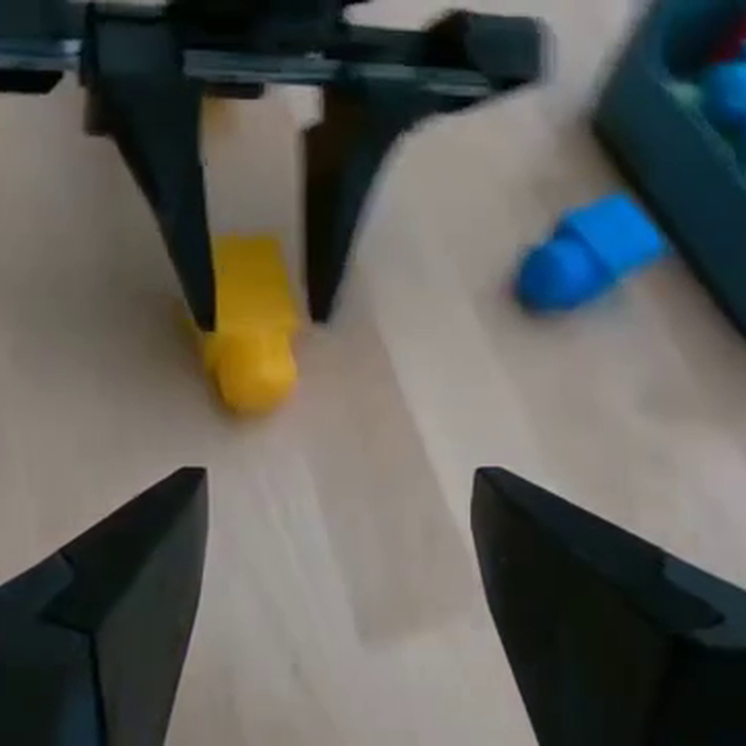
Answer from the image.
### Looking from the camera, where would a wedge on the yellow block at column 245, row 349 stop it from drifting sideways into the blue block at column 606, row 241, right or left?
Right.

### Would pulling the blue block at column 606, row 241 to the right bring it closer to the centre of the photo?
No.

